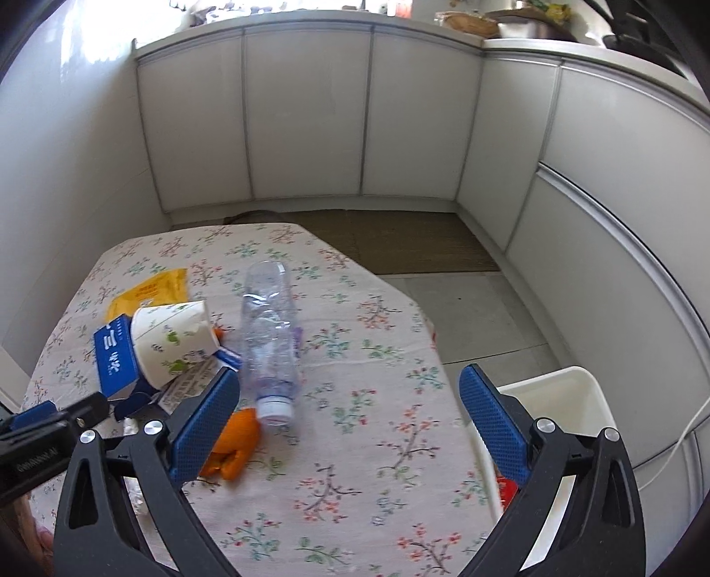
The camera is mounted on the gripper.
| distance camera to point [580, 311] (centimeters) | 46 |
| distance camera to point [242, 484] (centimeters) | 18 |
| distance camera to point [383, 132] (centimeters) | 81 |
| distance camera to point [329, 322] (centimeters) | 31 |
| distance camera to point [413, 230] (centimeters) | 97 |
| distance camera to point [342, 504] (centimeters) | 18 |
